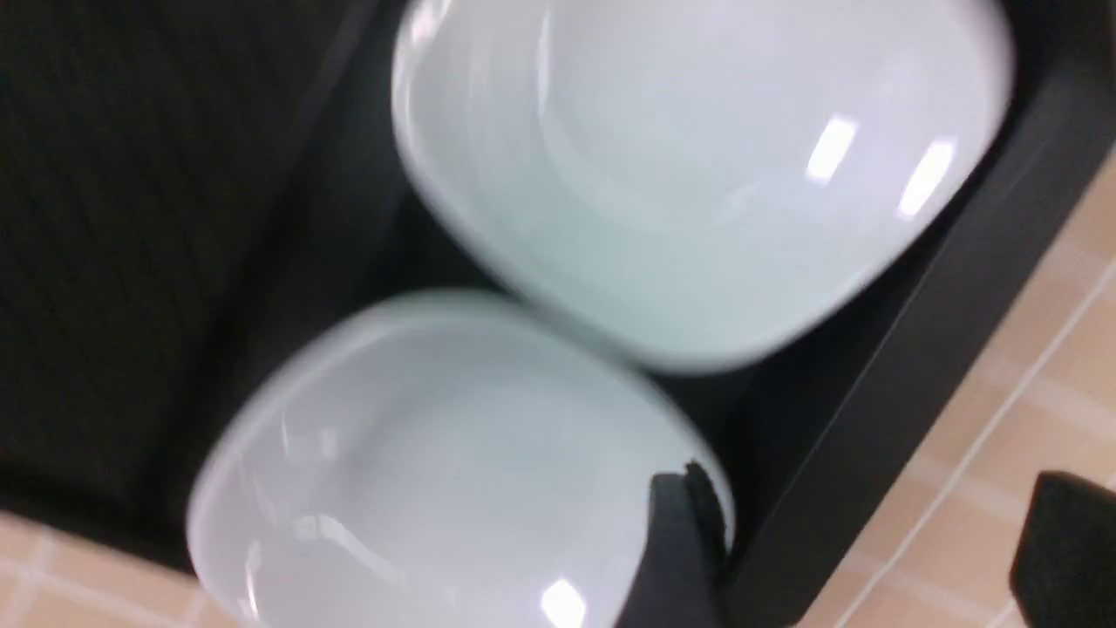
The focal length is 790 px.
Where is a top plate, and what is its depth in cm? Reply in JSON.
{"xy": [687, 160], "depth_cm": 20.2}
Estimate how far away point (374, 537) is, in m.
0.233
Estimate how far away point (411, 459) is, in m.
0.228
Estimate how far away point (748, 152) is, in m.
0.201
